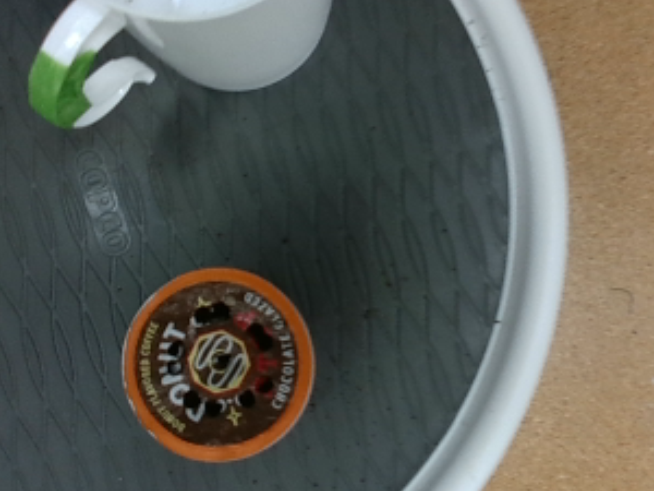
> Which is the more faraway one, the pod at pixel <221, 365> or the spot at pixel <393, 262>?
The spot at pixel <393, 262>.
> Which is the more faraway one, the spot at pixel <27, 57> or the spot at pixel <648, 256>?
The spot at pixel <648, 256>.
> Which is the more faraway one, the spot at pixel <561, 330> or the spot at pixel <504, 441>?
The spot at pixel <561, 330>.
> Which is the more faraway one, the spot at pixel <450, 470> or the spot at pixel <628, 341>?
The spot at pixel <628, 341>.
